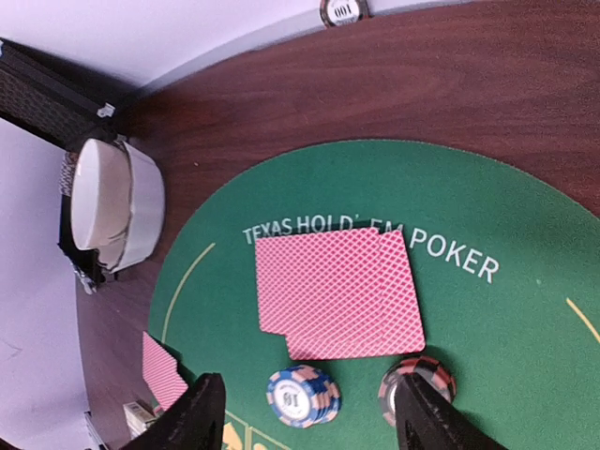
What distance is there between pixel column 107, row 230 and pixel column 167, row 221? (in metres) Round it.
0.06 m
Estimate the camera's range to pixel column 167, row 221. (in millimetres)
297 mm
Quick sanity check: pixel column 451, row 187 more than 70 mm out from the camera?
Yep
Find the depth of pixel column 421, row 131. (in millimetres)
156 mm
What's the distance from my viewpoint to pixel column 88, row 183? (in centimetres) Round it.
27 cm
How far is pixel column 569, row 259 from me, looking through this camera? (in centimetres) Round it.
11 cm
